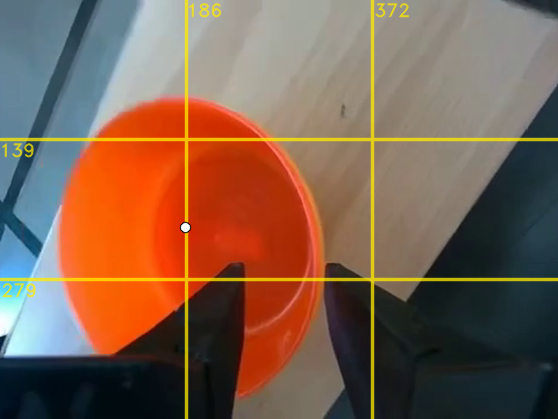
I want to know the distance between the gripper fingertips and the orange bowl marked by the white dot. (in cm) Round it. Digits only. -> 7
